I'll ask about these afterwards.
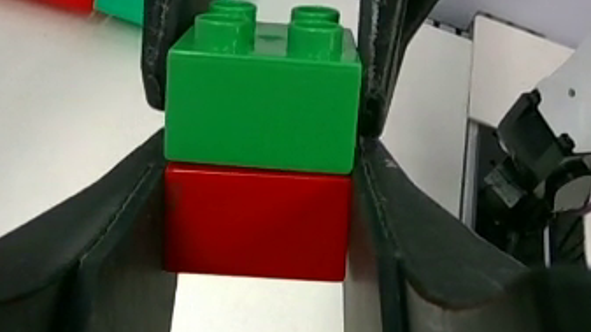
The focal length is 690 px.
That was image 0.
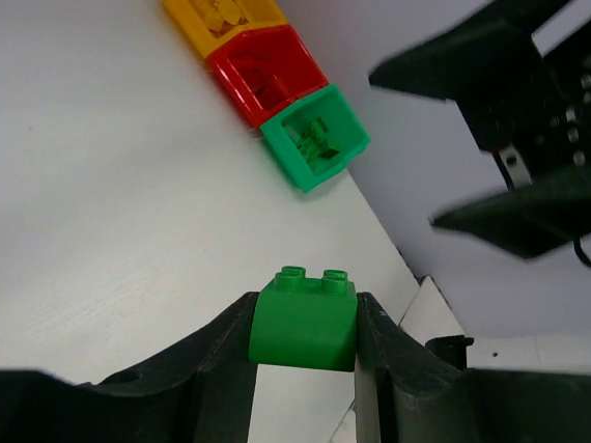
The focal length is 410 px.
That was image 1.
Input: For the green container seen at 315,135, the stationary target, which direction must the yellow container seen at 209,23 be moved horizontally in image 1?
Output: right
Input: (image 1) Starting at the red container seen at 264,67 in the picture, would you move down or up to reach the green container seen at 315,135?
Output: down
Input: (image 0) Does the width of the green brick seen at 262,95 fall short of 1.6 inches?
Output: yes
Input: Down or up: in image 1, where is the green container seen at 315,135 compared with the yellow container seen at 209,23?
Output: down
